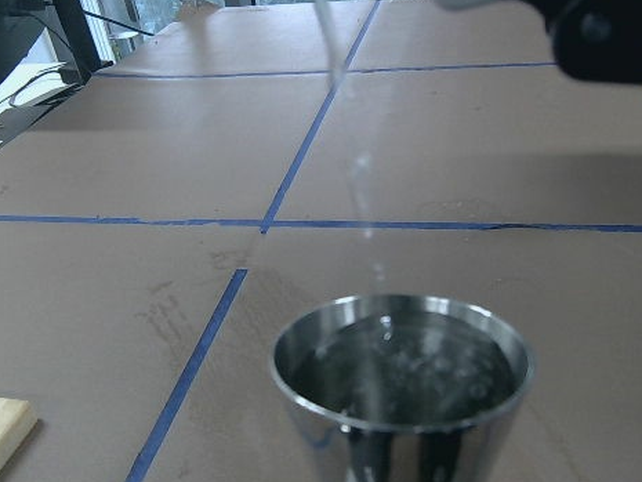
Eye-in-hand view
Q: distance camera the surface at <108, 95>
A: 950 millimeters
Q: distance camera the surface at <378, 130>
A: 745 millimeters
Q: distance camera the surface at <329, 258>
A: 545 millimeters
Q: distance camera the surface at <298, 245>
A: 566 millimeters
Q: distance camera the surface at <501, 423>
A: 122 millimeters
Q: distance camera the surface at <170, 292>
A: 534 millimeters
